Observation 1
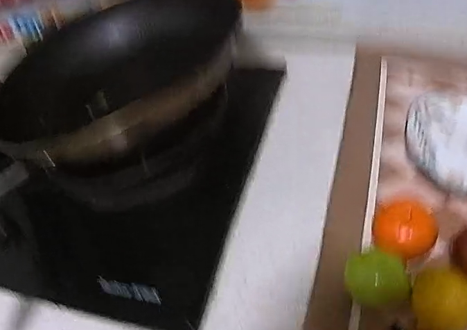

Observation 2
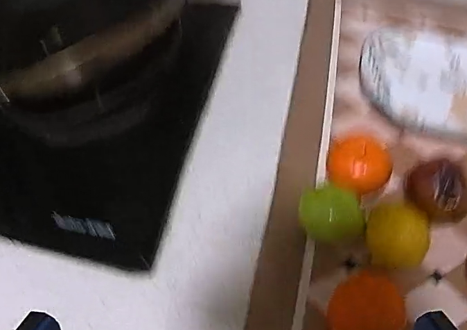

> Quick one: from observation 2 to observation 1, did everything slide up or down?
Down
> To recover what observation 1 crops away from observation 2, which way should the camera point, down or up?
Down
